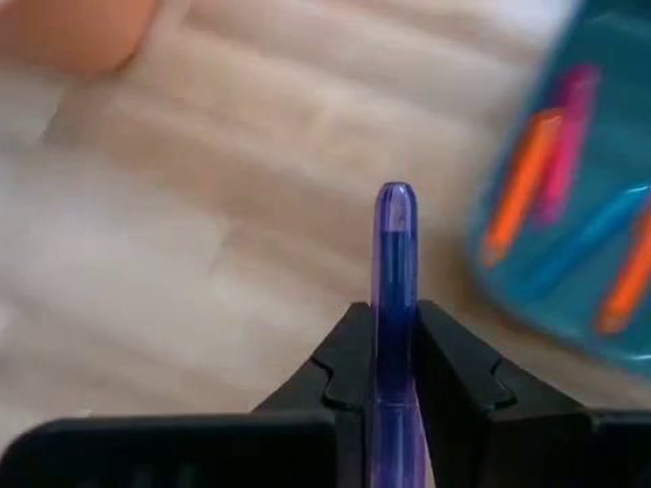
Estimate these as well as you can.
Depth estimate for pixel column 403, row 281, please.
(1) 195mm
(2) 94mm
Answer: 2
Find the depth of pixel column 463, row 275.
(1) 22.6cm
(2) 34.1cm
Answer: 1
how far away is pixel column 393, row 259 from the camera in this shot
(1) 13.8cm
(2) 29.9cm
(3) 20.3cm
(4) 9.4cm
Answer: 4
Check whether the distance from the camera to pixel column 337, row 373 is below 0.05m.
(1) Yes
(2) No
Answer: 2
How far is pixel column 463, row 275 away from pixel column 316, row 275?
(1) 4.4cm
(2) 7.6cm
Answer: 2
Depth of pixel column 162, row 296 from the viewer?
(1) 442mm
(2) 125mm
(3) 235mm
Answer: 3
